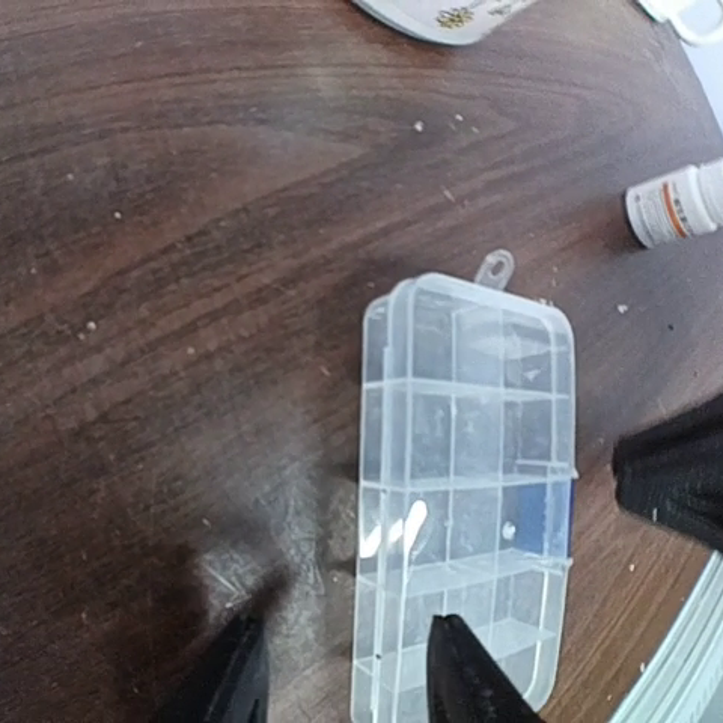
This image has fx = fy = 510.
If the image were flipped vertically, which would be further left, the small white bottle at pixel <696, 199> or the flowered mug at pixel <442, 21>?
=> the flowered mug
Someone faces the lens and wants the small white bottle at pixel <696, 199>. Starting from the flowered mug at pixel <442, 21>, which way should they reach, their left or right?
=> left
